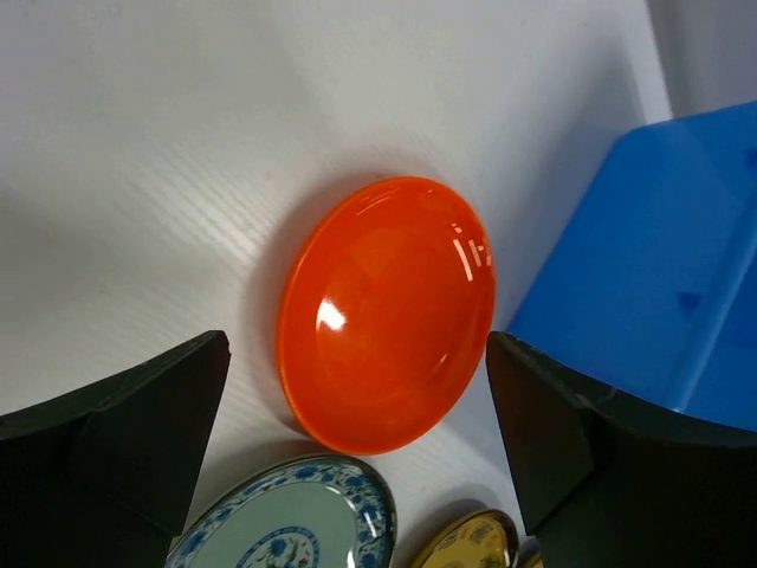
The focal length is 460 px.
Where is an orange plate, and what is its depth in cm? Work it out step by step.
Pixel: (387, 302)
Opposite edges: (346, 453), (424, 178)
Size in the image = √((424 − 346)² + (453 − 178)²) = 286 px
Physical size ≈ 14.7 cm
Depth = focal length × physical size ÷ size in the image = 460 × 14.7 ÷ 286 = 23.6 cm
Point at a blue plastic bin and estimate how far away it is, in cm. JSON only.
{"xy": [642, 296], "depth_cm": 26.9}
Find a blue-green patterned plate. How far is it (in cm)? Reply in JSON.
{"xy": [314, 511], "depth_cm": 25.0}
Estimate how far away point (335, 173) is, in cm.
22.3
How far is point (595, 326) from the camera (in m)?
0.283
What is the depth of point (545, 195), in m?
0.336
